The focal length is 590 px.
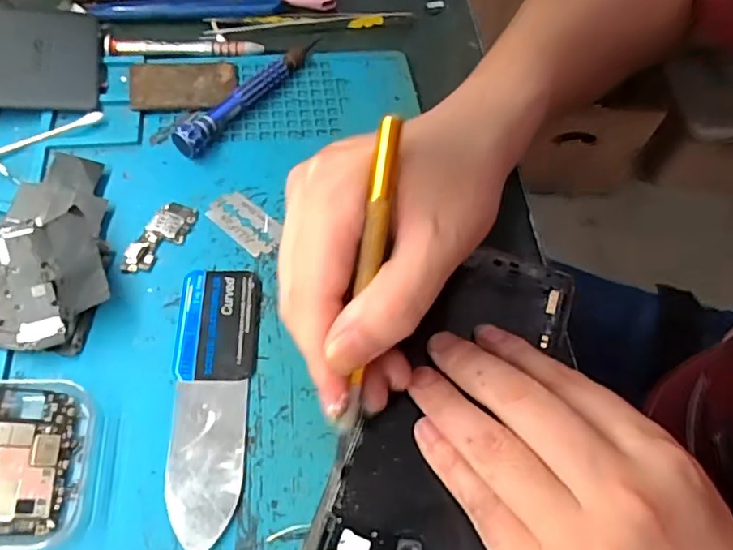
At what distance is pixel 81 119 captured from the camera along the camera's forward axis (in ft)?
1.031

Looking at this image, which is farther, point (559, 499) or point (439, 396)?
point (439, 396)

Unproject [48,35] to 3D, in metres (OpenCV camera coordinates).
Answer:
(-0.186, -0.140, 0.333)

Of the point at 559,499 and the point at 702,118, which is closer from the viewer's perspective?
the point at 559,499

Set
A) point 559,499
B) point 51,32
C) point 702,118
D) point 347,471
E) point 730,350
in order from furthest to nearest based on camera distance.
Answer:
point 702,118 > point 730,350 > point 51,32 > point 347,471 > point 559,499

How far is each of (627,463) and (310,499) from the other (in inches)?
4.50

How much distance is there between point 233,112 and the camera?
32.3 cm

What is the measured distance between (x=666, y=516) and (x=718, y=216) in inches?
53.81

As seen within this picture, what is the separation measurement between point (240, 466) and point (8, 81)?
0.246 m

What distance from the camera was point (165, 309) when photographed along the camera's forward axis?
0.872 ft

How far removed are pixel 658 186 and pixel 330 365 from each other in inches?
51.29

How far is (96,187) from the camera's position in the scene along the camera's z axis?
29.2cm

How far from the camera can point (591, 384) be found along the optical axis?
22.5 centimetres

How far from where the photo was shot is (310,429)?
24.5 centimetres

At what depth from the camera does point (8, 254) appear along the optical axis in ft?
0.846

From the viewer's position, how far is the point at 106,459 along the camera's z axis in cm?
23.0

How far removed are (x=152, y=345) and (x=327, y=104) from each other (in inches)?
6.78

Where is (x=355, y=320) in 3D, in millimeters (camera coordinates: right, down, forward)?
(-4, 15, 202)

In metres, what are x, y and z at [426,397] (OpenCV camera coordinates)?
(0.024, 0.049, 0.239)

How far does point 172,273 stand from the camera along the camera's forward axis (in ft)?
0.904

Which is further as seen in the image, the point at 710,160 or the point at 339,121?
the point at 710,160

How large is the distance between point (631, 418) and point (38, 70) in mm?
339

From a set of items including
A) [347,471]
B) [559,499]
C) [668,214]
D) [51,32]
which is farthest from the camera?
[668,214]
